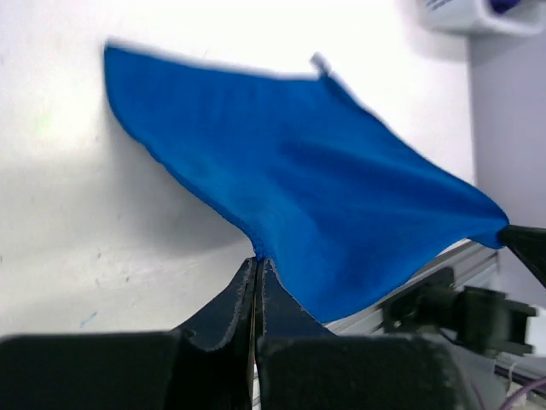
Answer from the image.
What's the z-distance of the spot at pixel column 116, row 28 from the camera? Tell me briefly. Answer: It's about 28.2 cm away.
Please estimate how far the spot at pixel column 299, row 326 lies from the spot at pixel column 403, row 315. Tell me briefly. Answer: It comes to 48.1 cm.
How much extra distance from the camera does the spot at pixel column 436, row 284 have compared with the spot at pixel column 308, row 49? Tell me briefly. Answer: About 16.3 cm.
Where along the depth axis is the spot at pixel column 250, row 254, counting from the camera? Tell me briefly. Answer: Roughly 36.4 cm from the viewpoint.
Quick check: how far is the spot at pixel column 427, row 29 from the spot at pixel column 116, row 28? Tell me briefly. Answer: Just about 49.8 cm.
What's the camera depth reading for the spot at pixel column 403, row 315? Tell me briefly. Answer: 50.0 cm from the camera.
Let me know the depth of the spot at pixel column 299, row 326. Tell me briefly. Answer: About 7.6 cm from the camera.
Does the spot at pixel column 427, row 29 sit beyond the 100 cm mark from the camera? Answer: no
